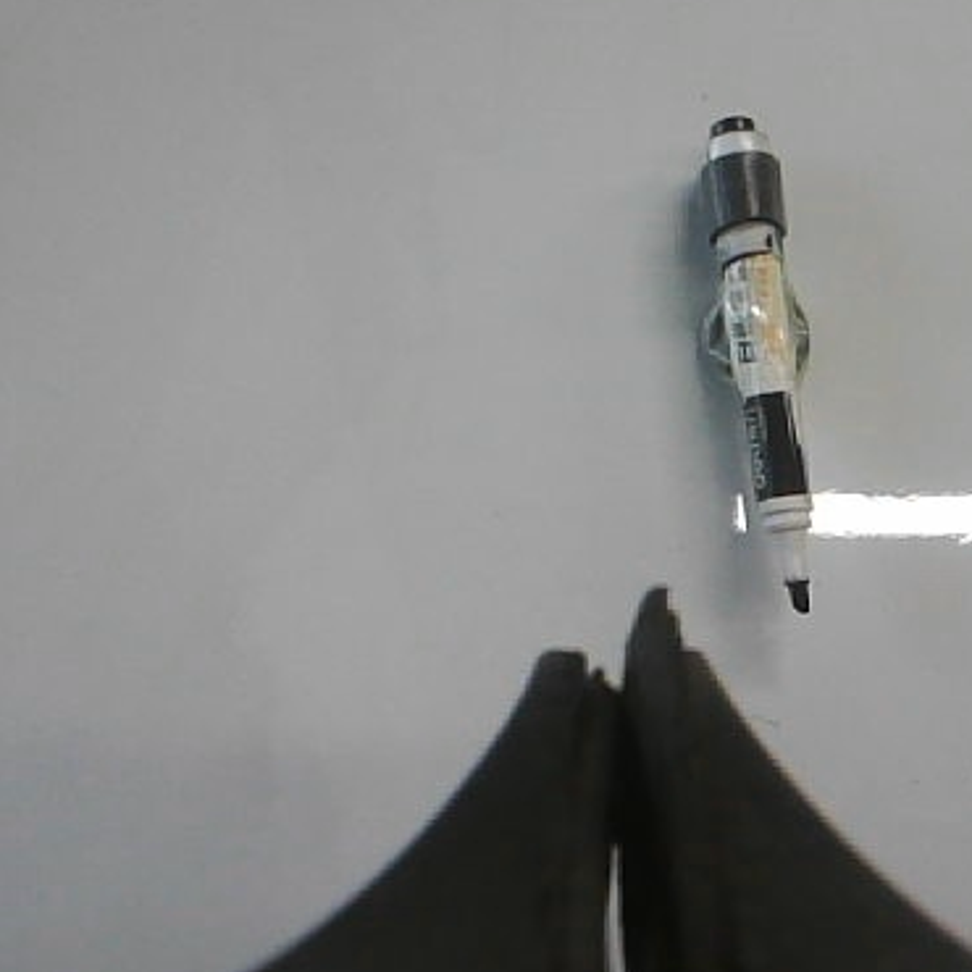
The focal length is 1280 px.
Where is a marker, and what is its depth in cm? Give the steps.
Location: (757, 311)
Endpoints: (745, 116), (766, 535)
Span in pixels = sqrt((766 - 745)^2 + (535 - 116)^2) = 420 px
Real span: about 11.5 cm
Depth = focal length * real span / span in pixels = 1280 * 11.5 / 420 = 35.0 cm
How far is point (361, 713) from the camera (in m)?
0.36
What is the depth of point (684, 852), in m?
0.09
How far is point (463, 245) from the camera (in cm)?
37.5
